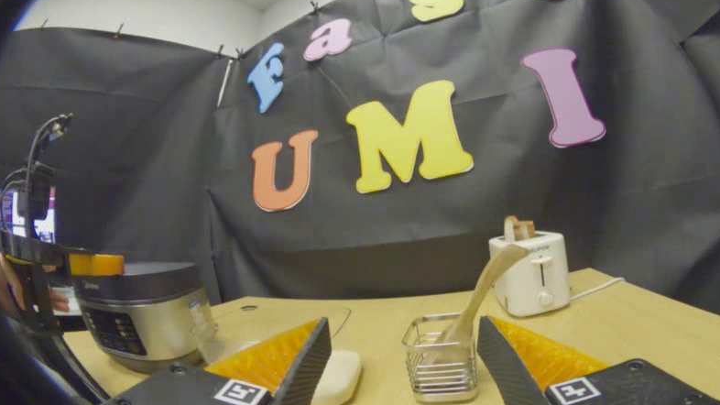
Which is the far one, the white toaster seen at <529, 272> or point <346, 9>? Tell me briefly. Answer: Farther: point <346, 9>
the depth at point <471, 277>? Tell me briefly. Answer: Around 74.6 cm.
How far back from the lens is the pale wooden spoon seen at <484, 286>? Tell me briefly. Answer: Its depth is about 30.1 cm.
Say which is more distant from the camera: point <389, 137> or point <599, 118>. Tell me briefly. Answer: Point <389, 137> is more distant.
